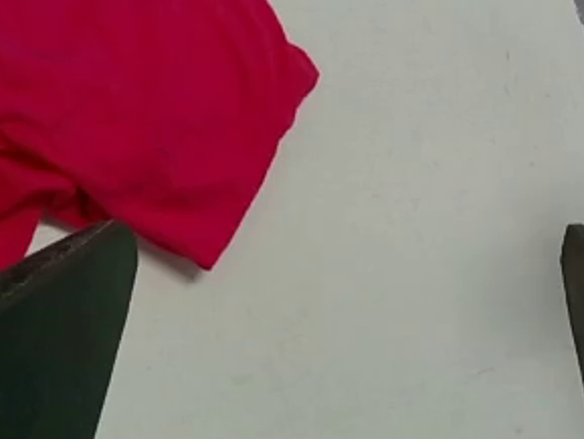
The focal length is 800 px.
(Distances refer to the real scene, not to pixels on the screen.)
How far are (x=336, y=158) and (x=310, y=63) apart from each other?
0.067 meters

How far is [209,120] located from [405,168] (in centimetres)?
17.5

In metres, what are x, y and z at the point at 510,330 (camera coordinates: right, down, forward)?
(0.168, 0.085, 0.604)

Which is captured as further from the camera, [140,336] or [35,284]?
[140,336]

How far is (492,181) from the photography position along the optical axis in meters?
0.646

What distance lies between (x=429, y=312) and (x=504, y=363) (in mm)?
82

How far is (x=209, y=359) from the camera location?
44.8cm

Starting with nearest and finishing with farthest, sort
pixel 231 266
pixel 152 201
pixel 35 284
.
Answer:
1. pixel 35 284
2. pixel 152 201
3. pixel 231 266

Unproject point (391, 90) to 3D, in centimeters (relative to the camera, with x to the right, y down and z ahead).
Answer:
(7.7, -10.0, 60.3)

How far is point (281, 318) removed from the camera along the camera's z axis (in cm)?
48.3

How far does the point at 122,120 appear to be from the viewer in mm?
410

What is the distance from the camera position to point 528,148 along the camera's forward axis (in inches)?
27.27

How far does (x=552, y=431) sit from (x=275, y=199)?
288 millimetres

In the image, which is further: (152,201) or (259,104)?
(259,104)

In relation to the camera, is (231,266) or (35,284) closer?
(35,284)

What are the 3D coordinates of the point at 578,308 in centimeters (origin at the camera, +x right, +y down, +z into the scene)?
(5.0, 1.6, 13.6)

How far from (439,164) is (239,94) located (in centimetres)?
19.1

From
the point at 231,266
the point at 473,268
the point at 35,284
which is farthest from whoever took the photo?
the point at 473,268

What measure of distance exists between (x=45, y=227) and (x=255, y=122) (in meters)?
0.146

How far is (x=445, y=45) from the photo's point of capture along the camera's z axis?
663 mm

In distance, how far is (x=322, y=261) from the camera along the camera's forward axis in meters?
0.514

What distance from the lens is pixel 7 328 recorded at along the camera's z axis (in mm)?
107

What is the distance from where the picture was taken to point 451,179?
0.615 meters
